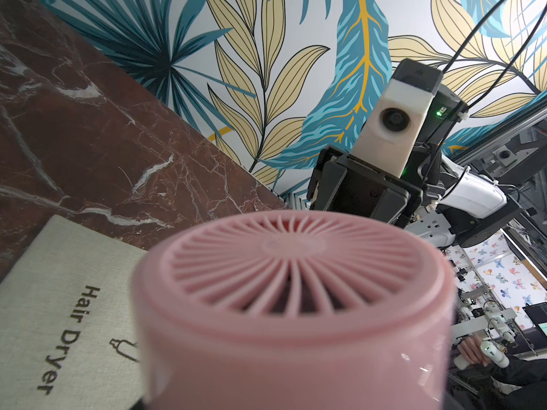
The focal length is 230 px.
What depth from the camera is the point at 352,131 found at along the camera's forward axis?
25.70 inches

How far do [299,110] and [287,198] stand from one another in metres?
0.284

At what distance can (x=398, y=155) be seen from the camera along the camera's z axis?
0.601 ft

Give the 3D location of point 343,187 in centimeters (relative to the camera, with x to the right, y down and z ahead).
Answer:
(6.7, -1.6, 21.3)

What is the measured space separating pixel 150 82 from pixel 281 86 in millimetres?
309

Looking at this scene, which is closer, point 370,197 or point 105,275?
point 370,197

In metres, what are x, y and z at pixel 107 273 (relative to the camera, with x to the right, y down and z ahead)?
(-0.193, 0.075, 0.288)

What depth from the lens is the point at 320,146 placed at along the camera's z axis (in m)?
0.685

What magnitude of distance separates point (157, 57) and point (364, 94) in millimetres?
501

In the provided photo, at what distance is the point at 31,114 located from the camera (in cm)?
32.5

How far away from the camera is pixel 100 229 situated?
31.1 cm

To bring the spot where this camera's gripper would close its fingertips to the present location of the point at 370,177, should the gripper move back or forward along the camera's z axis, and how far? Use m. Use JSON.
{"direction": "forward", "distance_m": 0.100}

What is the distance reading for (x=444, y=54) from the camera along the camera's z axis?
52.1 cm

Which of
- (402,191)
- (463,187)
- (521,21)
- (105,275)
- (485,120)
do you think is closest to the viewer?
(402,191)

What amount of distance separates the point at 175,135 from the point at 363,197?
0.438 meters

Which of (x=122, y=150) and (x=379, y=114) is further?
(x=122, y=150)

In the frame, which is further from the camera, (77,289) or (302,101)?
(302,101)

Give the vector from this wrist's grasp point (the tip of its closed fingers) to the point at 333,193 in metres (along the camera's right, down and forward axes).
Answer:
(0.042, -0.059, 0.096)

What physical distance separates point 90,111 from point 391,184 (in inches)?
17.78

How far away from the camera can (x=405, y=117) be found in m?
0.148

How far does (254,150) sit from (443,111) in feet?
1.729

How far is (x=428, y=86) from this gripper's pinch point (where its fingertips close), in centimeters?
16.1

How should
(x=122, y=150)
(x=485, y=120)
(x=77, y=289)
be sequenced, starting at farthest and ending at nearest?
1. (x=485, y=120)
2. (x=122, y=150)
3. (x=77, y=289)

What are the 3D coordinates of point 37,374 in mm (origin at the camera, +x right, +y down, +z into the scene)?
(-201, 136, 216)

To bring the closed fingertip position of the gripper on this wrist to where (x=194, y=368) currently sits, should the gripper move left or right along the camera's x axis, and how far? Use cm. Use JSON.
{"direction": "left", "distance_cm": 2.6}

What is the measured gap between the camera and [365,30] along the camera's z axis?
492 mm

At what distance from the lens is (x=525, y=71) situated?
1.801ft
